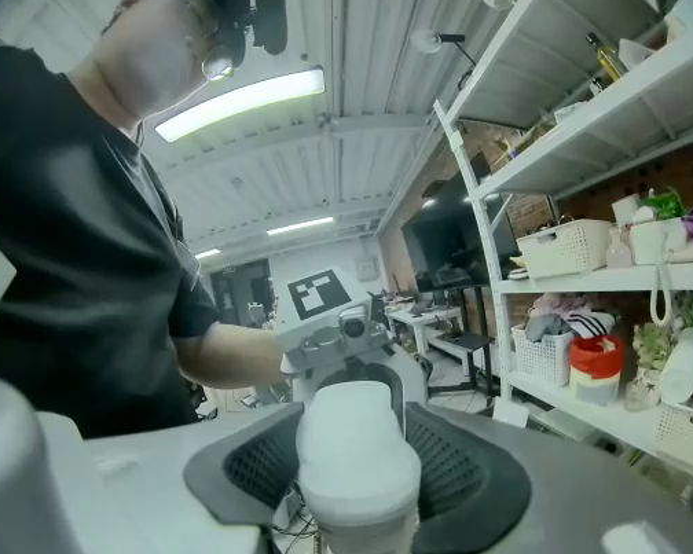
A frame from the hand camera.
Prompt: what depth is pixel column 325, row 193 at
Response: 3.32 meters

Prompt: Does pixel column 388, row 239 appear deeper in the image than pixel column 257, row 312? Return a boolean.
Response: true

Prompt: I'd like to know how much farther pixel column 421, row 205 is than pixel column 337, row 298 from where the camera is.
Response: 2.45 meters

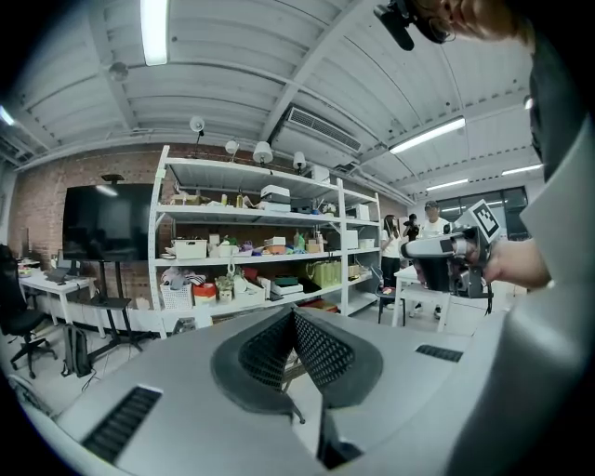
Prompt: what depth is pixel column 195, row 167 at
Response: 1.03 meters

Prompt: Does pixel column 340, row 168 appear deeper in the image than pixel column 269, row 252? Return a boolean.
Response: true

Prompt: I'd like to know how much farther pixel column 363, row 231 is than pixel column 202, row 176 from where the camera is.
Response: 1.21 meters

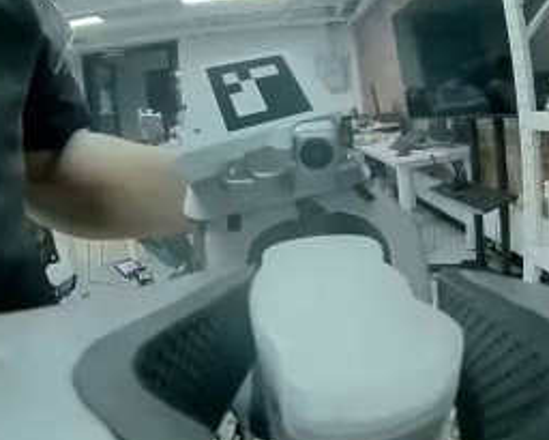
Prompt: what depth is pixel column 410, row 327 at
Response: 0.09 meters

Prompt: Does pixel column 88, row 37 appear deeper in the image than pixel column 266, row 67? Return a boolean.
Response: true

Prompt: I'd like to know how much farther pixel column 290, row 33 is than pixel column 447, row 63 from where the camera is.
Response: 2.64 meters

